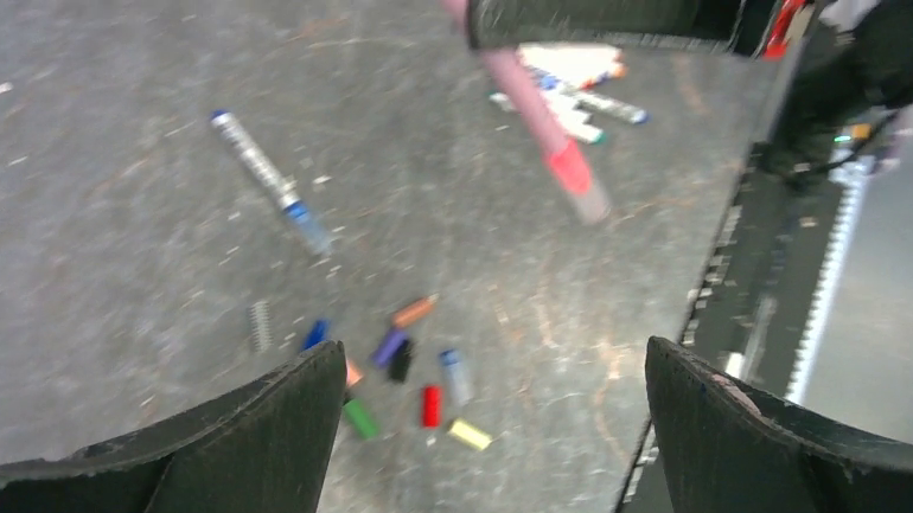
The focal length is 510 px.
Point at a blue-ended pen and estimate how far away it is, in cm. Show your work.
Location: (224, 121)
Edges: (219, 110), (329, 252)
Apparent size = √((329 - 219)² + (252 - 110)²) = 180 px
Physical size ≈ 13.4 cm
Depth = focal length · physical size / apparent size = 510 · 13.4 / 180 = 38.0 cm
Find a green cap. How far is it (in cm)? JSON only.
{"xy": [357, 415], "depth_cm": 37.4}
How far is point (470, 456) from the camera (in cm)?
39.7
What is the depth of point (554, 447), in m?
0.414
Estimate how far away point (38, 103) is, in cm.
36.6
